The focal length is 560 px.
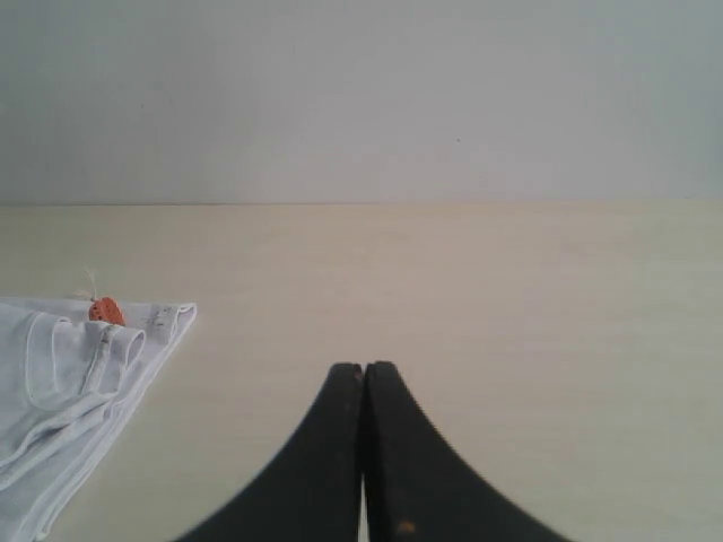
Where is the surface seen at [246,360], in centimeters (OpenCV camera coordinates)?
(-8.3, 8.1, 40.9)

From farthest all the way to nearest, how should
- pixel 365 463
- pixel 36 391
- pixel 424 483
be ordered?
pixel 36 391, pixel 365 463, pixel 424 483

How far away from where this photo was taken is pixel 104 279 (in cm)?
50.0

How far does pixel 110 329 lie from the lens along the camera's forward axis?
0.435 m

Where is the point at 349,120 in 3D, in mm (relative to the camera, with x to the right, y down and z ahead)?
(-11, -143, 616)

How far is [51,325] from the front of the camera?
0.403 meters

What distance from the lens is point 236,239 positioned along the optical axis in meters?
0.572

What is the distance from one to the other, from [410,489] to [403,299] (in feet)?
1.363

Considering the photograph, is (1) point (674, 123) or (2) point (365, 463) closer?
(2) point (365, 463)

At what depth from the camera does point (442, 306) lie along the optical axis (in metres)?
0.480

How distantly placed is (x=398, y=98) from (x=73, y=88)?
34.2 centimetres

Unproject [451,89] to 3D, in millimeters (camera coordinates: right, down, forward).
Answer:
(98, -171, 598)

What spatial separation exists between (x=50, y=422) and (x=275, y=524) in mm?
347

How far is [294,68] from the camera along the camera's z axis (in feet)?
1.904

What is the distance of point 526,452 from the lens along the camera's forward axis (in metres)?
0.350

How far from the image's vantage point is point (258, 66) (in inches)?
22.79

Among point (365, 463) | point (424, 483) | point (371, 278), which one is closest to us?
point (424, 483)

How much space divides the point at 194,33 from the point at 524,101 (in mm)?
351

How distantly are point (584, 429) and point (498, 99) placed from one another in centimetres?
36.8

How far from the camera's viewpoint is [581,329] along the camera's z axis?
464 millimetres

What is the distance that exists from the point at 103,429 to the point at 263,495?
1.087 ft

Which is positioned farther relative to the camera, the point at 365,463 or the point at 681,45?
the point at 681,45
